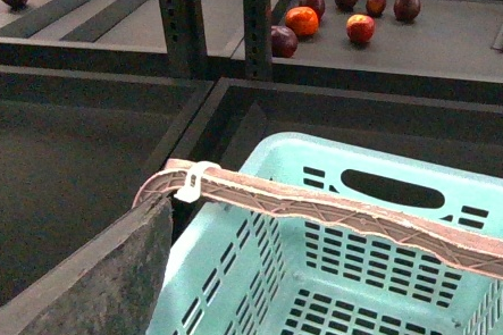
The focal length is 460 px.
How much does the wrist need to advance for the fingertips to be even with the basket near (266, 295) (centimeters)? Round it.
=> Roughly 24 centimeters ahead of the tips.
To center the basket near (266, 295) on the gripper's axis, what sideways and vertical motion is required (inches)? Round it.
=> Shift 2 inches left and 13 inches down.
